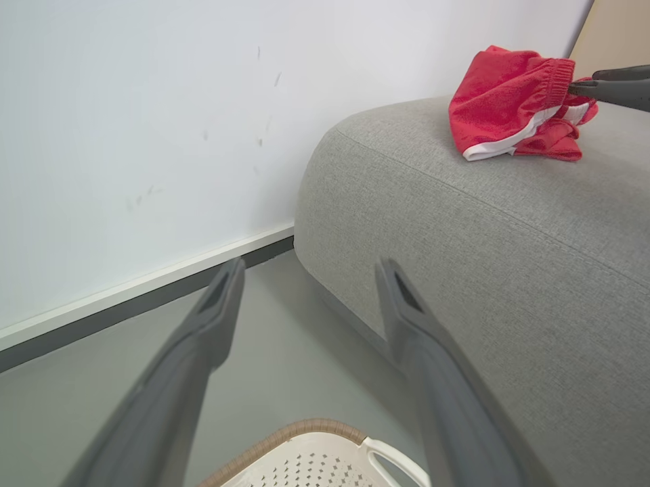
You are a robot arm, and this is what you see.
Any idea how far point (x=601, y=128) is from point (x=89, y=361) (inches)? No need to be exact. 31 in
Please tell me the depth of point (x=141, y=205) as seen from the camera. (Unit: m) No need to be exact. 0.44 m
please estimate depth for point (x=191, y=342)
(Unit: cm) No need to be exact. 7 cm
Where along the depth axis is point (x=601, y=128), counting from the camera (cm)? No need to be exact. 45 cm
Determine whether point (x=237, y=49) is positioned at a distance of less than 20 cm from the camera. no
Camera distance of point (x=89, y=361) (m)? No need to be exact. 0.44 m
